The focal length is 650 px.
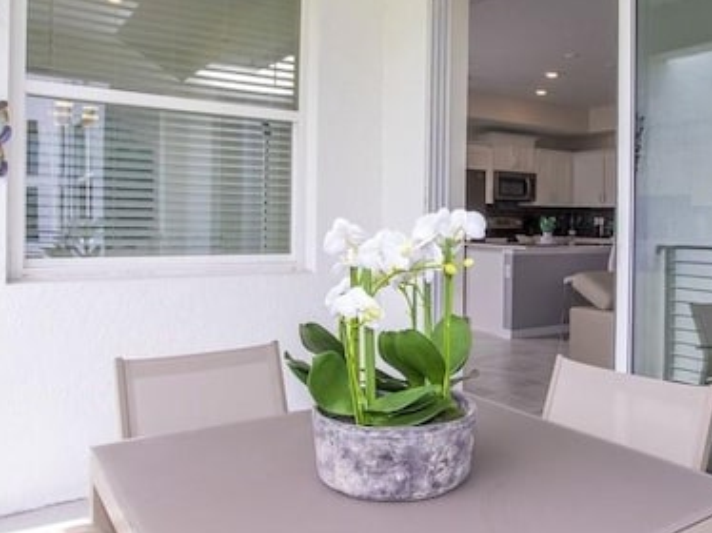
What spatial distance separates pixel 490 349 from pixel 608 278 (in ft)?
5.05

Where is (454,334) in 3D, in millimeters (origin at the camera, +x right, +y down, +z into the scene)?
(171, 115, 1117)

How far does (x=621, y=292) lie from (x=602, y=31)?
3481 mm

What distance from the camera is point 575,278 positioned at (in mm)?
4673

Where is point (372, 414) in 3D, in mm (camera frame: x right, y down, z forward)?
(30, 236, 1073)

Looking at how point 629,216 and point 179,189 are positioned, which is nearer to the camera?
point 629,216

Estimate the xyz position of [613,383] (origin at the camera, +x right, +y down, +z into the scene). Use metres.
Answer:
(0.61, 0.28, 1.48)

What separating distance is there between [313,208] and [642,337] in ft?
5.66

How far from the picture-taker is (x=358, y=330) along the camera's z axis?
1046mm

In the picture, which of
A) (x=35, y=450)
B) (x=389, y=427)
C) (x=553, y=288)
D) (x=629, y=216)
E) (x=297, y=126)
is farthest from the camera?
(x=553, y=288)

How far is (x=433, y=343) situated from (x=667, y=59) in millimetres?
1491

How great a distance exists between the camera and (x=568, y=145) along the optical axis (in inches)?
359

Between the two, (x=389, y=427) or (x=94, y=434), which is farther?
(x=94, y=434)

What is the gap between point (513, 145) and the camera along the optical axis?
826 cm

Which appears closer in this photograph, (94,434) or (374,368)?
(374,368)

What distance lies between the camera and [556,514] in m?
1.01

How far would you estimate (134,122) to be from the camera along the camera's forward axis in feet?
9.75

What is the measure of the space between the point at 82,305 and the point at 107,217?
39 centimetres

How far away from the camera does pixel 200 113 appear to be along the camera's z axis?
3100 mm

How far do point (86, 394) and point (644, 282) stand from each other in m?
2.22

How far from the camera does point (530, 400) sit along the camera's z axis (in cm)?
410

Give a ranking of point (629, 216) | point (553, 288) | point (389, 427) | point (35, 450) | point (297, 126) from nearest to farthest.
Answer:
point (389, 427) < point (629, 216) < point (35, 450) < point (297, 126) < point (553, 288)

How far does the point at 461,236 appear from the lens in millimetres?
1052
